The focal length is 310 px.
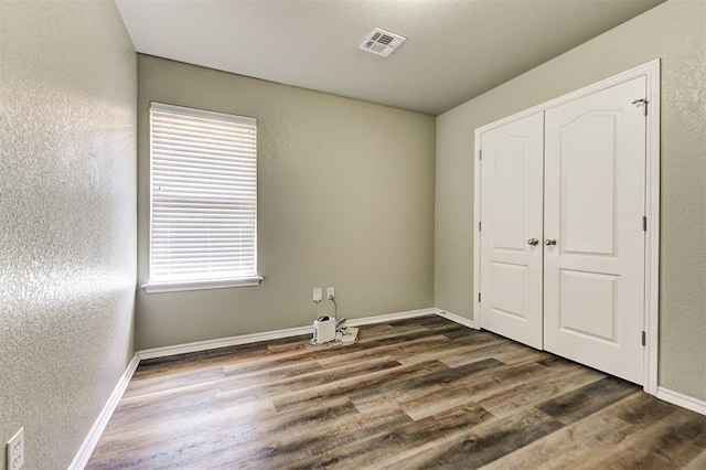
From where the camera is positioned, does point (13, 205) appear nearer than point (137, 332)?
Yes

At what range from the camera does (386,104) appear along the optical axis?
3.52 m

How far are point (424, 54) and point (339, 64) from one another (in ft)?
2.38

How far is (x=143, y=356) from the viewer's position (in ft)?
8.30

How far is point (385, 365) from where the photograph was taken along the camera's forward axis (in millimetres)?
2424

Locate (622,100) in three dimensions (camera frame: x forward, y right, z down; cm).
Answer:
(214, 189, -94)

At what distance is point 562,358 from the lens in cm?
253

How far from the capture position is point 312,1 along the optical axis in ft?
6.34

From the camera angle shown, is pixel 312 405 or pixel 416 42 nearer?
pixel 312 405

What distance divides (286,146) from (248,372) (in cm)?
206

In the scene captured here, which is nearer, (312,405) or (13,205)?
(13,205)

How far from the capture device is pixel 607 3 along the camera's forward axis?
195 cm

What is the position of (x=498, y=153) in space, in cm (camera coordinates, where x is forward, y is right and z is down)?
(306, 145, -81)

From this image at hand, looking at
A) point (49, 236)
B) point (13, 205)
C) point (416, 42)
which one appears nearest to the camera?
point (13, 205)

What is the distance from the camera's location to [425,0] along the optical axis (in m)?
1.92

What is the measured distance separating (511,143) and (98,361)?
11.5 feet

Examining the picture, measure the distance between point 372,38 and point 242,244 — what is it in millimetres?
2061

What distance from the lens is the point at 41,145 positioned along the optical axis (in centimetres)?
112

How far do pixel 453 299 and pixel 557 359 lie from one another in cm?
123

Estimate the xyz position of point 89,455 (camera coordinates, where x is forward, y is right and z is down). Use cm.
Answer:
(145, -125, 104)

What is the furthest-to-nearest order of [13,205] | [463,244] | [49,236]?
[463,244]
[49,236]
[13,205]

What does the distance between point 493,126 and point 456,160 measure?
581 millimetres

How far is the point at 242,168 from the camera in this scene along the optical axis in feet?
9.44
